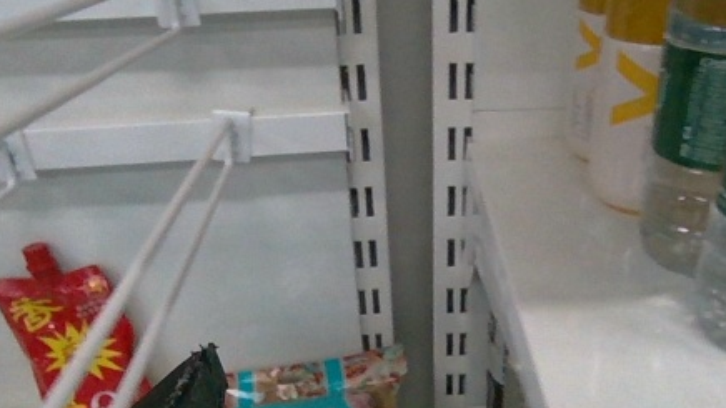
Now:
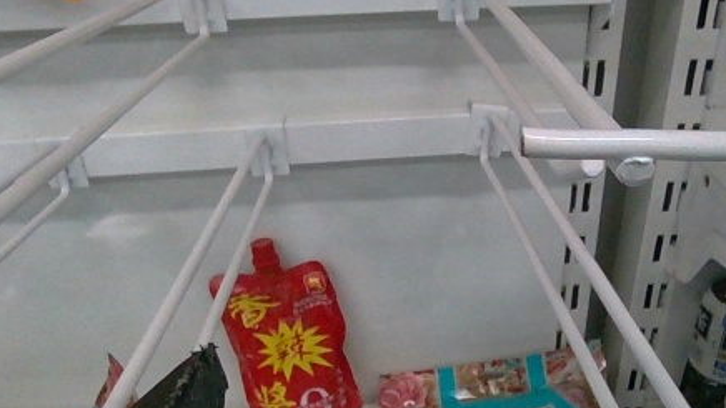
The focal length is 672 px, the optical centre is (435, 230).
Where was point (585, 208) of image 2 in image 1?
[370, 213]
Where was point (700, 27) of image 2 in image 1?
[453, 31]
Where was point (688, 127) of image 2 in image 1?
[456, 130]
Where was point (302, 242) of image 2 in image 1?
[79, 245]
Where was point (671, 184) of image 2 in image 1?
[453, 188]
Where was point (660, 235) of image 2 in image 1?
[450, 239]
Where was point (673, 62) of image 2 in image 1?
[433, 66]
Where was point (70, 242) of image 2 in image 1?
out of view
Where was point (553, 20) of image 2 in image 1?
[297, 25]
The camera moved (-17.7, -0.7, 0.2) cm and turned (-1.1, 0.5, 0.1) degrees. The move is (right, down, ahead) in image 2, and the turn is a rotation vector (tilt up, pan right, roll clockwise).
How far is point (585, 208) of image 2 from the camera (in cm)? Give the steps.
In image 1: (370, 213)
Lens distortion: small
Corrected for the turn = (370, 213) rotated by (1.1, -0.5, -0.1) degrees = (364, 200)
Disparity in x = 364 - 585 = -221 px
Pixels from centre = 364 - 435 = -71 px
Depth = (focal length * move right - pixels from centre * move ahead) / disparity = (672 * (-17.7) - (-71) * 0.2) / (-221) = (-11894.4 - (-14.2)) / (-221) = -11880.2 / (-221) = 53.8 cm
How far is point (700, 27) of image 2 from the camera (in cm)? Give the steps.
In image 1: (453, 31)
Lens distortion: small
Corrected for the turn = (453, 31) rotated by (1.1, -0.5, -0.1) degrees = (447, 17)
Disparity in x = 447 - 700 = -253 px
Pixels from centre = 447 - 435 = 12 px
Depth = (focal length * move right - pixels from centre * move ahead) / disparity = (672 * (-17.7) - 12 * 0.2) / (-253) = (-11894.4 - 2.4) / (-253) = -11896.8 / (-253) = 47.0 cm
